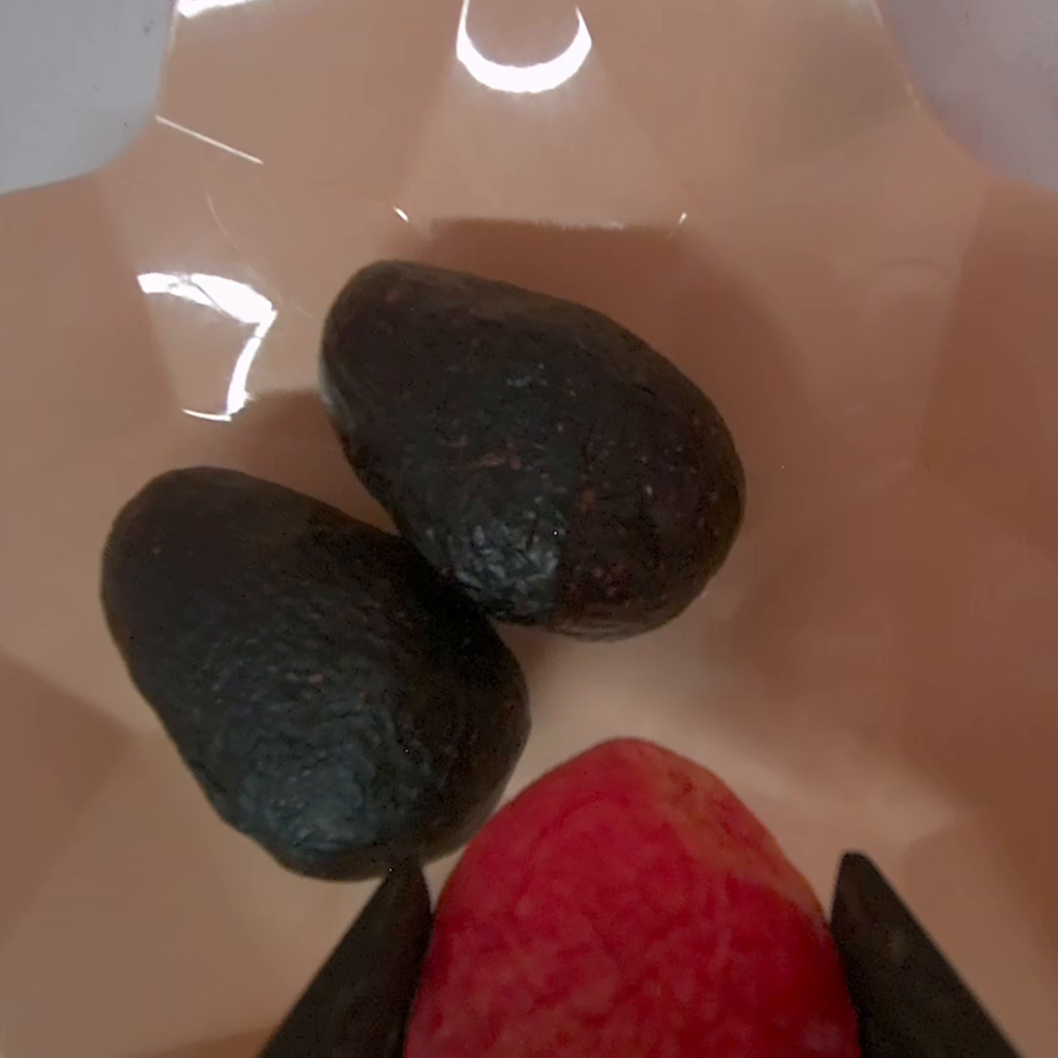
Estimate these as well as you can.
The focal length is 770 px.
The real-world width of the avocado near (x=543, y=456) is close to 5.1 cm.
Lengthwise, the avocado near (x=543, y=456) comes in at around 8.7 cm.
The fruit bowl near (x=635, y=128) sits 15.6 cm from the camera.
